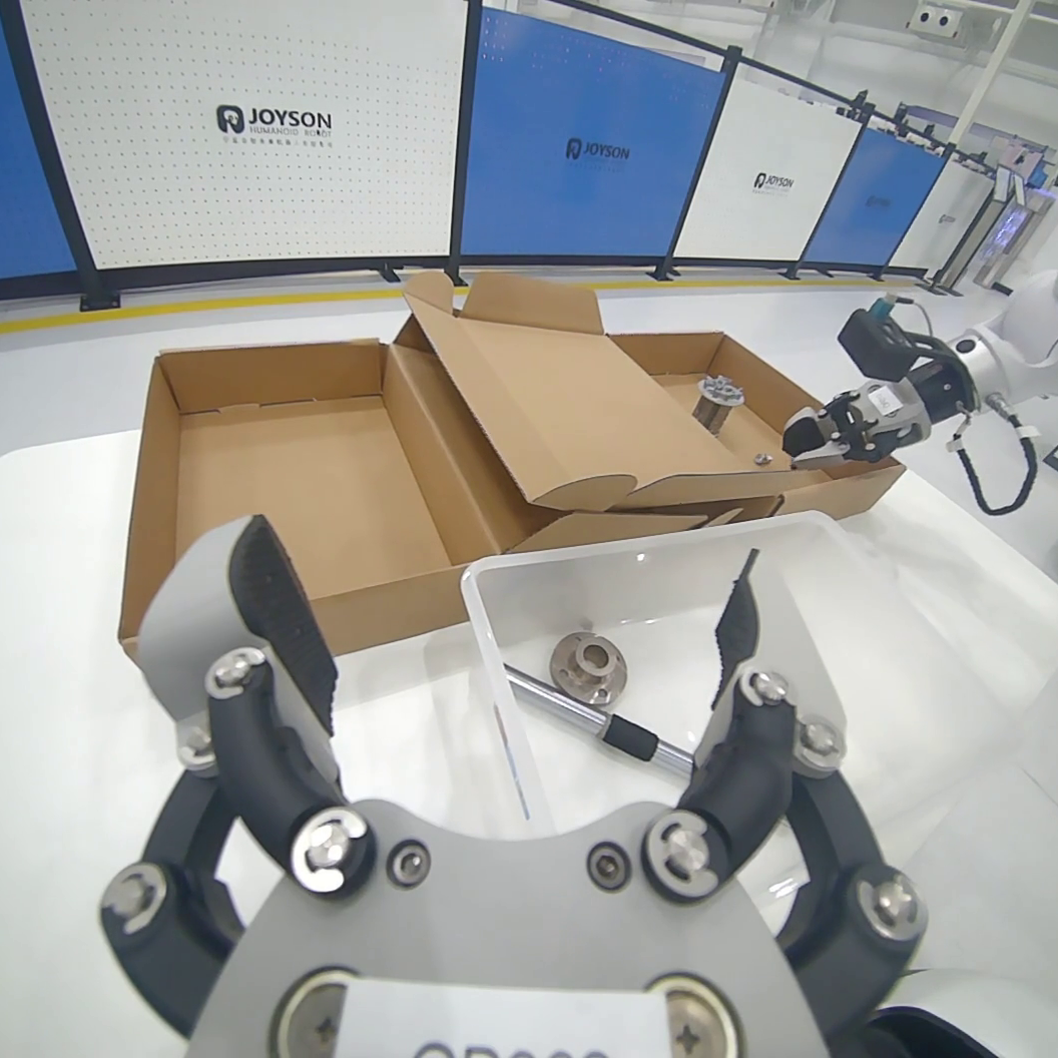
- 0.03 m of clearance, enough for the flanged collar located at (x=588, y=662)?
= Nope.
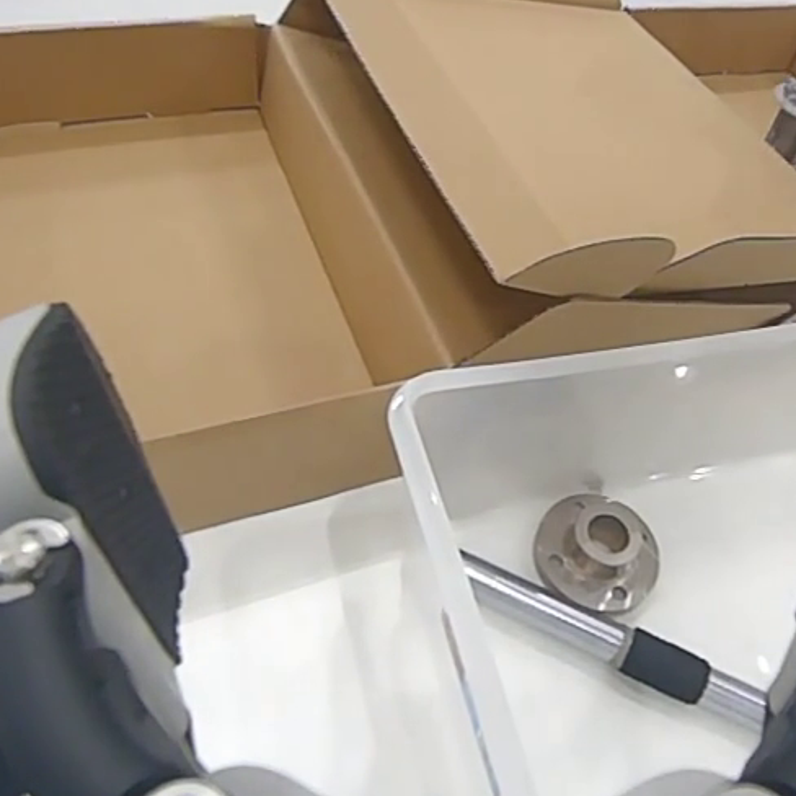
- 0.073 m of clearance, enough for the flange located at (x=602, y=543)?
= Yep.
